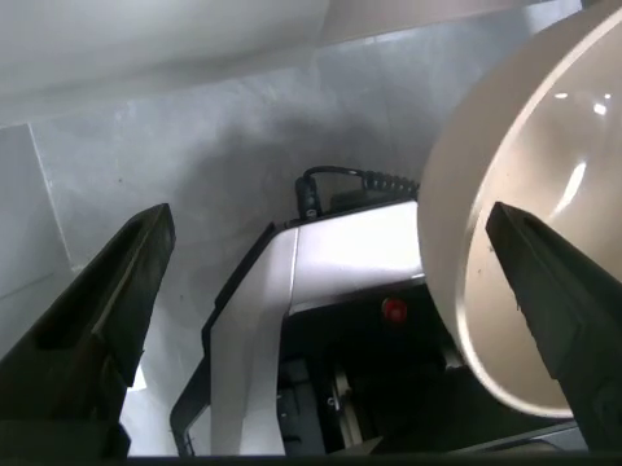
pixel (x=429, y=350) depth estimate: 497 mm
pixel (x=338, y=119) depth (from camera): 666 mm
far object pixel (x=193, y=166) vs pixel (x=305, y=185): pixel (x=193, y=166)
